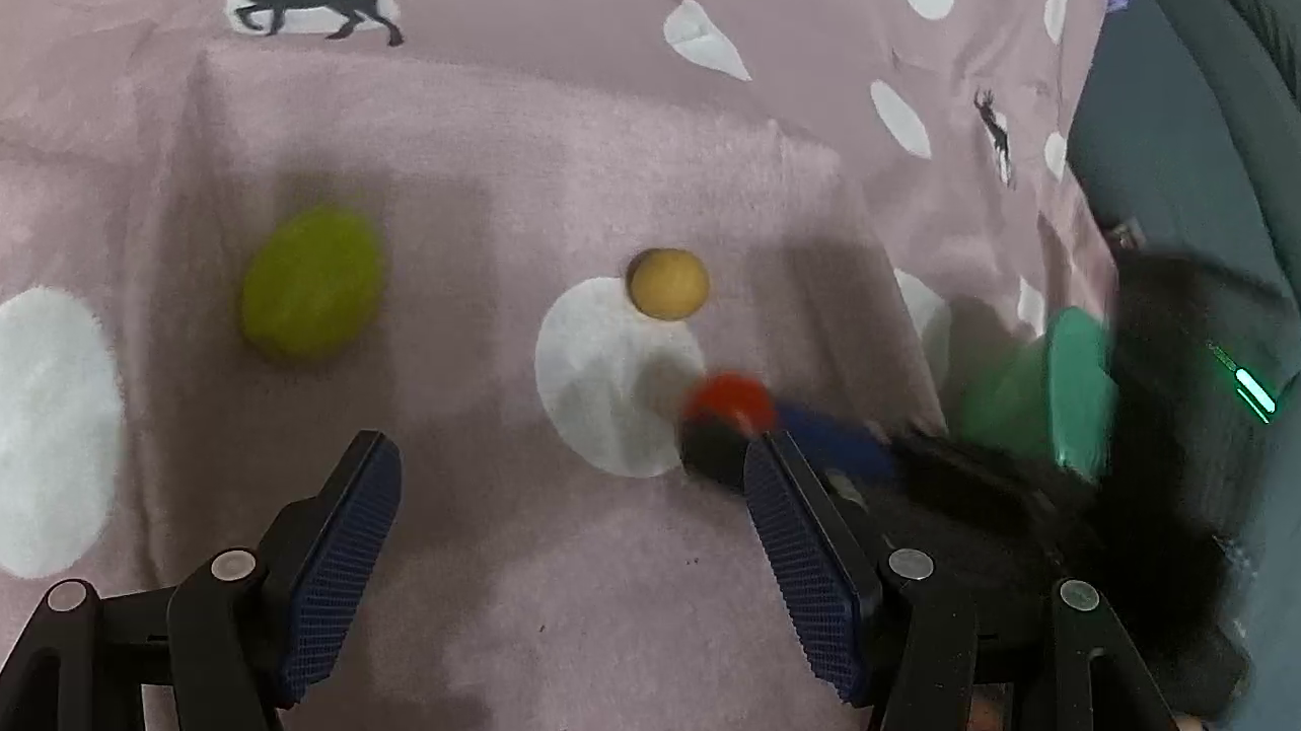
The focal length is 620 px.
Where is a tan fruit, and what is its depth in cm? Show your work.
Position in the image: (669, 284)
Edges: (626, 284), (710, 284)
Apparent span = 710 - 626 = 84 px
Physical span ~ 3.0 cm
Depth = focal length * physical span / apparent span = 620 * 3.0 / 84 = 22.1 cm
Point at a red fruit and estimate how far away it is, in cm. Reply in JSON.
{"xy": [730, 398], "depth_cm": 17.4}
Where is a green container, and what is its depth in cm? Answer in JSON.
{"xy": [1039, 394], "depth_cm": 20.4}
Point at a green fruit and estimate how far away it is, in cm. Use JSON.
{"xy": [311, 280], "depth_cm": 14.7}
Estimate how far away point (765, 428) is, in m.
0.172
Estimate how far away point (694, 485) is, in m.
0.202
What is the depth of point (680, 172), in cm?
24.3
